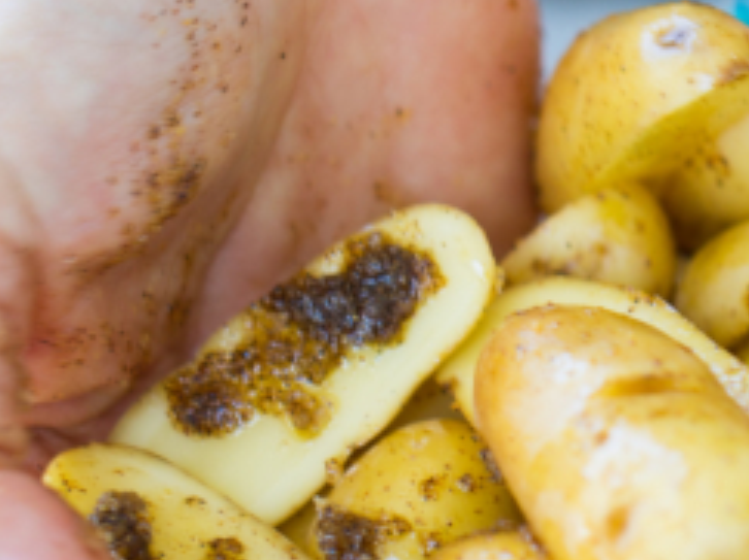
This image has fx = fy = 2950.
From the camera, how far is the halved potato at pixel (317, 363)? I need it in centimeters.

about 29.5 cm

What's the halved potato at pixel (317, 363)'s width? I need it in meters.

about 0.018 m

